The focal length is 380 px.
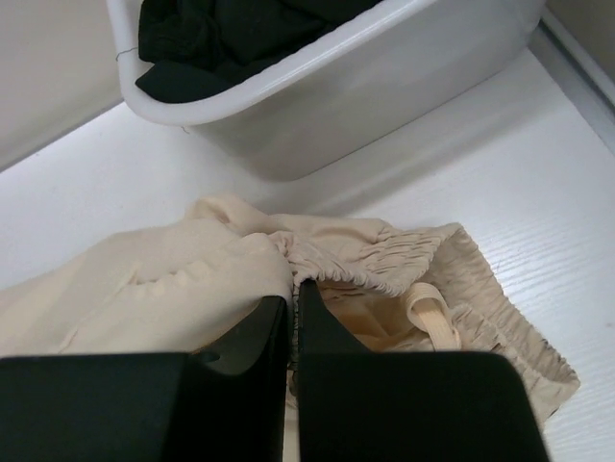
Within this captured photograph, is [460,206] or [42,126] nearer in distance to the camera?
[460,206]

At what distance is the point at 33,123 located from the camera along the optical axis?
20.99 inches

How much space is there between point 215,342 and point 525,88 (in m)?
0.341

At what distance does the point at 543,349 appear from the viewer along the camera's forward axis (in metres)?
0.225

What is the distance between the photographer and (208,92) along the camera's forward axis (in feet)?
0.828

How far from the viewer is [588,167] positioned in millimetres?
280

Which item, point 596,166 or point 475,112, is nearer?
point 596,166

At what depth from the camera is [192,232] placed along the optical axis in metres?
0.184

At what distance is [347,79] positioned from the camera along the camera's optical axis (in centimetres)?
25.1

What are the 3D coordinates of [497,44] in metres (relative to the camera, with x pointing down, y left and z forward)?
(-0.146, -0.144, 0.290)

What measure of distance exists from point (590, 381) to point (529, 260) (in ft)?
0.272

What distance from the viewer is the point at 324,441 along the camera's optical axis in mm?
31

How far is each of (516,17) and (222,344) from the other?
307 millimetres

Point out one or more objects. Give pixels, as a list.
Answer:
- gathered waist (404, 255)

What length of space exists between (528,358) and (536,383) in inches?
0.60

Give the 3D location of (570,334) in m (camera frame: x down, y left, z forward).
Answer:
(0.063, -0.171, 0.249)

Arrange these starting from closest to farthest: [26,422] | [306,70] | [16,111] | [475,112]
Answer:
1. [26,422]
2. [306,70]
3. [475,112]
4. [16,111]

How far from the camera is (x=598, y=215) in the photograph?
10.51 inches
